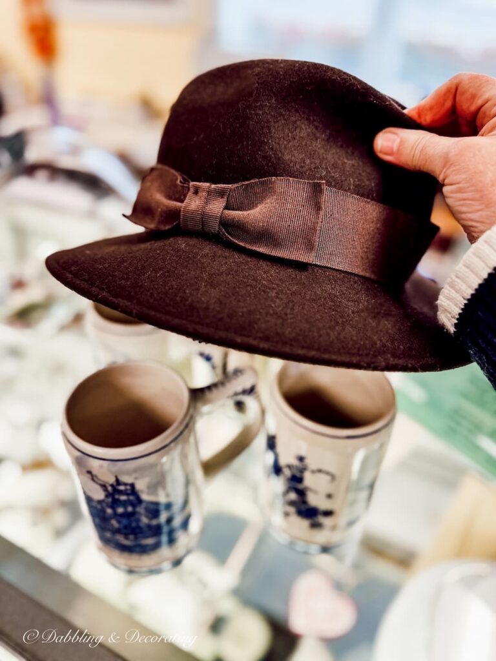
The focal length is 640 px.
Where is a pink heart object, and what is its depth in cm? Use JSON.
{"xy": [320, 607], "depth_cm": 51.7}
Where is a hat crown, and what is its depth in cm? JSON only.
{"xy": [291, 131], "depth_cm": 42.5}
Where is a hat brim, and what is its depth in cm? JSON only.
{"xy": [262, 301], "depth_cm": 37.5}
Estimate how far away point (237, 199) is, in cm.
42.2
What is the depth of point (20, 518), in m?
0.544
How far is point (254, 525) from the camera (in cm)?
57.0
